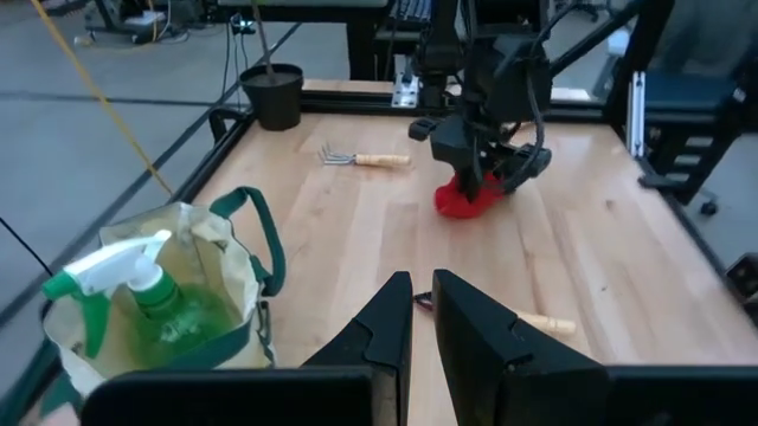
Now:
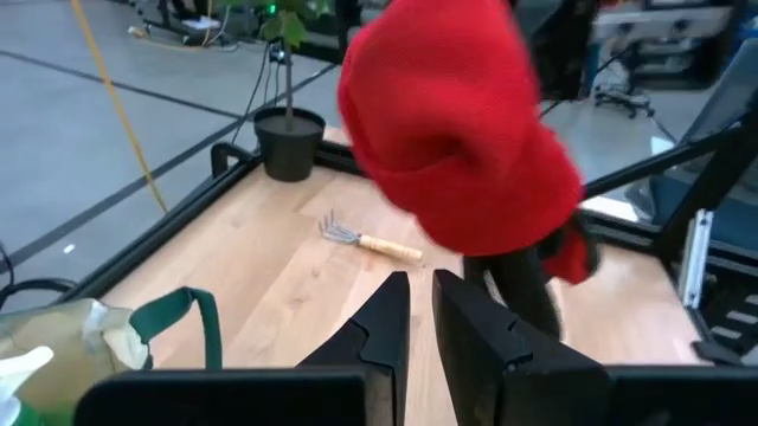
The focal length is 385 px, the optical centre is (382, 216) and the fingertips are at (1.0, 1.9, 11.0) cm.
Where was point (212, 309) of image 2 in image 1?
[263, 204]
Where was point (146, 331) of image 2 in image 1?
[223, 215]
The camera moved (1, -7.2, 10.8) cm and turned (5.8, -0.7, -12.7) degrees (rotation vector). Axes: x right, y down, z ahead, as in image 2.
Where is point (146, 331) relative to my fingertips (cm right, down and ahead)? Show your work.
Same point in image 1: (223, 215)
Lens distortion: small
With the camera's turn undone = (223, 215) rotated by (-5.8, 0.7, 12.7) degrees = (228, 219)
Disparity in y = 219 - 331 = -112 px
Pixels from centre = 219 - 216 = 3 px
Depth = (focal length * move down - pixels from centre * move ahead) / disparity = (385 * (-7.2) - 3 * 10.8) / (-112) = (-2772 - 32.4) / (-112) = -2804.4 / (-112) = 25.0 cm
Right of the camera: about -15.5 cm
Down from the camera: about 7.6 cm
Offset = (right, down, depth) - fingertips = (-15.5, 7.6, 25.0) - (1.0, 1.9, 11.0) = (-16.5, 5.7, 14.0) cm
If I closed now, would that point be between the fingertips? no
